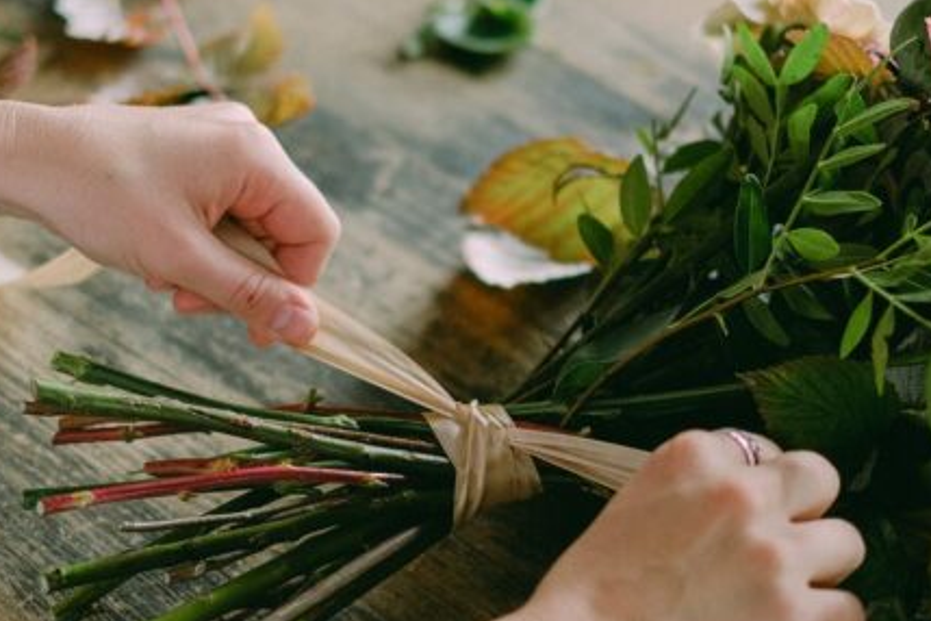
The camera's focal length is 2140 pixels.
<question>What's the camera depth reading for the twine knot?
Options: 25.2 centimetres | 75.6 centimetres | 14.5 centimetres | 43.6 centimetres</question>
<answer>75.6 centimetres</answer>
